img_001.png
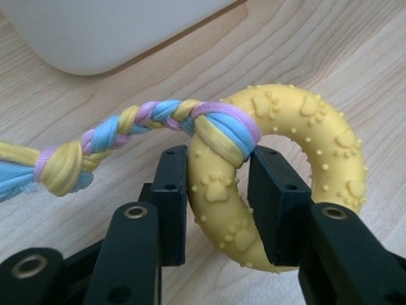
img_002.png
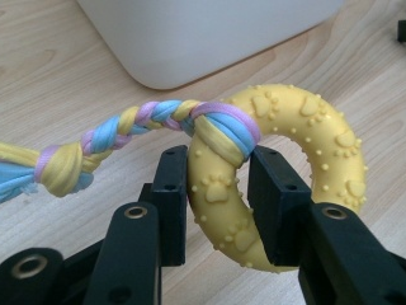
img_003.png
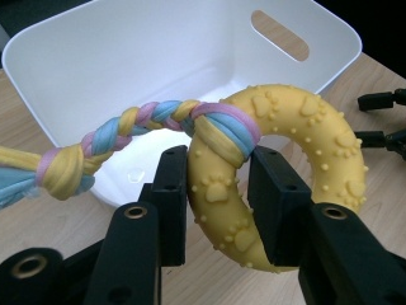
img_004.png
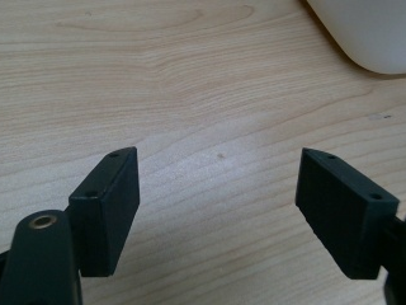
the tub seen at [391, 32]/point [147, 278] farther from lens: the tub seen at [391, 32]
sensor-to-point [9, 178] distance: 12.3 cm
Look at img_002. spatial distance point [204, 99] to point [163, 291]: 15.1 cm
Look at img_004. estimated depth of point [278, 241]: 13.1 cm
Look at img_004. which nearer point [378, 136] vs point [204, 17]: point [378, 136]
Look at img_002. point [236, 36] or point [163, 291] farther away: point [236, 36]
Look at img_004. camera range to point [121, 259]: 11.7 cm
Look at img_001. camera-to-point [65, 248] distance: 13.4 cm
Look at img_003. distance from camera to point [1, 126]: 32.4 cm
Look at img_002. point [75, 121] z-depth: 20.8 cm
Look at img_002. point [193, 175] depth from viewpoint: 8.5 cm
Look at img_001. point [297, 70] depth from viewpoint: 19.4 cm
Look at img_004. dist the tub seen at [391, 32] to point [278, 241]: 13.9 cm
